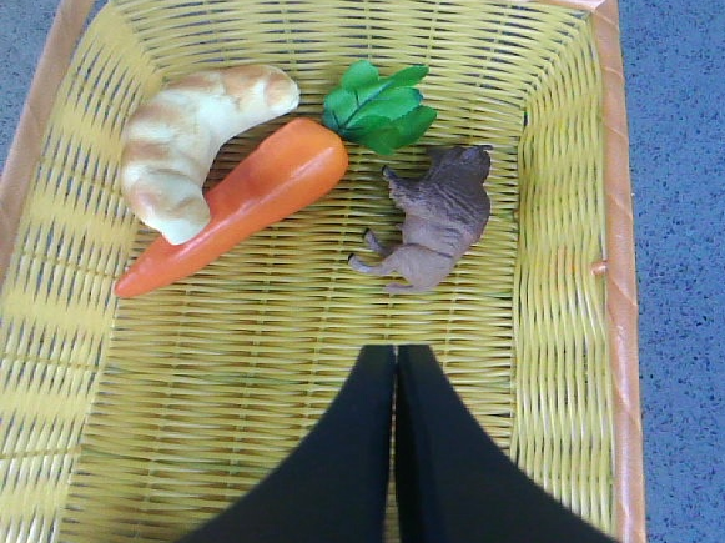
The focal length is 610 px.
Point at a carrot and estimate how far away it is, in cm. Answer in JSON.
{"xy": [301, 161], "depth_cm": 31.8}
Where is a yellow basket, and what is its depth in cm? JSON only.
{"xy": [147, 407], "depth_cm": 31.9}
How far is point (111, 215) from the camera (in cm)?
32.9
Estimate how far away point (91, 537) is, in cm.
29.9
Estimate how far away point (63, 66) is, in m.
0.310
